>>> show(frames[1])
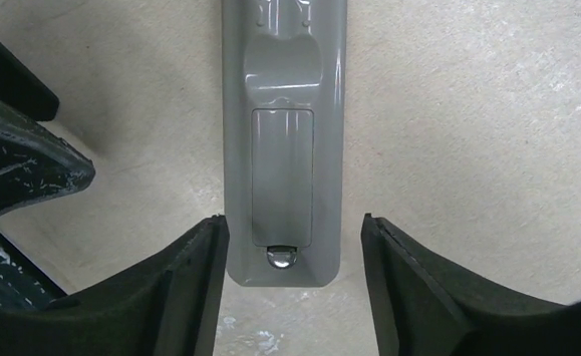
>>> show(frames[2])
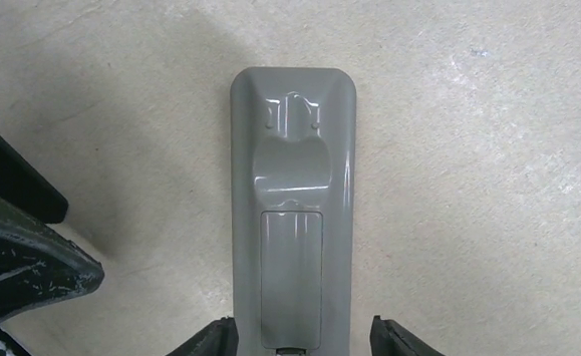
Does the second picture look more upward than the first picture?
yes
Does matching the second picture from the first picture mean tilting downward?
no
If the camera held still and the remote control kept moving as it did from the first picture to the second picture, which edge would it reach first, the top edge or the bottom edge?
the bottom edge
